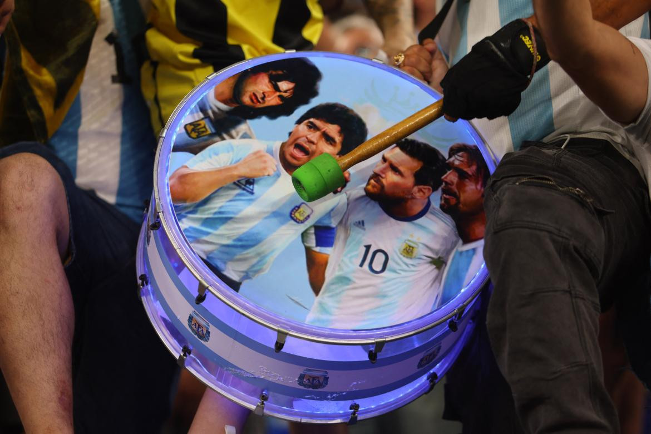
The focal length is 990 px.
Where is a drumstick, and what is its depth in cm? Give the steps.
Position in the image: (334, 168)
Endpoints: (295, 189), (443, 103)
Size in pixels = √((443 − 295)² + (189 − 103)²) = 171 px
Actual size ≈ 23.1 cm
Depth = focal length × actual size / size in pixels = 990 × 23.1 / 171 = 133.7 cm
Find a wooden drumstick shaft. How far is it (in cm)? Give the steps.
Position in the image: (391, 134)
Endpoints: (339, 166), (442, 106)
Size in pixels = √((442 − 339)² + (166 − 106)²) = 119 px
Actual size ≈ 16.4 cm
Depth = focal length × actual size / size in pixels = 990 × 16.4 / 119 = 136.4 cm
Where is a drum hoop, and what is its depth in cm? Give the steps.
Position in the image: (240, 300)
Endpoints: (159, 138), (435, 326)
Size in pixels = √((435 − 159)² + (326 − 138)²) = 334 px
Actual size ≈ 44.5 cm
Depth = focal length × actual size / size in pixels = 990 × 44.5 / 334 = 131.9 cm
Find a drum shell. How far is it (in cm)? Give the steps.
Position in the image: (303, 350)
Endpoints: (139, 275), (428, 389)
Size in pixels = √((428 − 139)² + (389 − 275)²) = 311 px
Actual size ≈ 43.1 cm
Depth = focal length × actual size / size in pixels = 990 × 43.1 / 311 = 137.2 cm
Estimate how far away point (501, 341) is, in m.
1.228
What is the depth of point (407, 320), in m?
1.329
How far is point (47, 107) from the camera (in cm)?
176.5
